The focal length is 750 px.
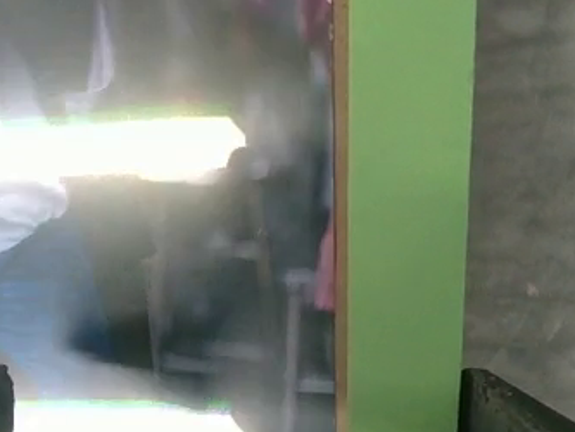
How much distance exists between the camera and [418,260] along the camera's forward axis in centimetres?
12.8

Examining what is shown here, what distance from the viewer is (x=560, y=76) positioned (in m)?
0.171

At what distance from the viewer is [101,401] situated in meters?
0.169

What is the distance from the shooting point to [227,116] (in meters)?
0.152

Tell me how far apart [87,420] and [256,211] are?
0.065m

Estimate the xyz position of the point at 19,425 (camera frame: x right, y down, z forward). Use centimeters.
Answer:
(-6.5, 5.0, 17.4)

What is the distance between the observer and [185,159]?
156mm

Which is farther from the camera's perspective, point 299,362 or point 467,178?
point 299,362

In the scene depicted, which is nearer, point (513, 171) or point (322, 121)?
point (322, 121)

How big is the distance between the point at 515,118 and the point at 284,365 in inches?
3.07

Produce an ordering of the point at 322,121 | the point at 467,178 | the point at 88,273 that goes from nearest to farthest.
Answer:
1. the point at 467,178
2. the point at 322,121
3. the point at 88,273

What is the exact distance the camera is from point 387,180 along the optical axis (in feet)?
0.410

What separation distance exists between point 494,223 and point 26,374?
11.9cm

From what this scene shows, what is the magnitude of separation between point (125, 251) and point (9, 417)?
4.2 centimetres

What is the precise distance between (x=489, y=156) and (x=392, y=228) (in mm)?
63

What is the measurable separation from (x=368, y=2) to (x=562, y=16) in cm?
6.5

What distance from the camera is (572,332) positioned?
187 mm

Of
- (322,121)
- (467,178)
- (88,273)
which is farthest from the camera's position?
(88,273)

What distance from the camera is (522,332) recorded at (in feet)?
0.627

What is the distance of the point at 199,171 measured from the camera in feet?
0.509

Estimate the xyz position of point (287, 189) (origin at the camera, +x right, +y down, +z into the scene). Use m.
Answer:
(0.000, -0.005, 0.149)

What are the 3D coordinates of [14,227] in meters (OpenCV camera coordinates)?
(-0.063, 0.003, 0.170)
